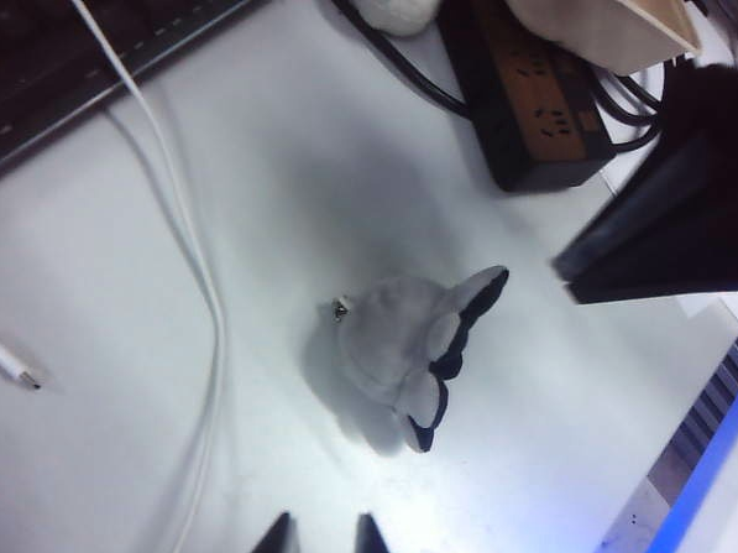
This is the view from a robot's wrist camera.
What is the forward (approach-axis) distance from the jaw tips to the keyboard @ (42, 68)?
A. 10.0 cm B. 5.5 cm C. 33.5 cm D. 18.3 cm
D. 18.3 cm
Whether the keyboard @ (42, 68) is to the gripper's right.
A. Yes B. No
B. No
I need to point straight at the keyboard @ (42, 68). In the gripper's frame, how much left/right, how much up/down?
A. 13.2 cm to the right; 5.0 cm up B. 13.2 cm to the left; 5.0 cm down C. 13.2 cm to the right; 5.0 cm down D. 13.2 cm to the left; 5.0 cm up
D. 13.2 cm to the left; 5.0 cm up
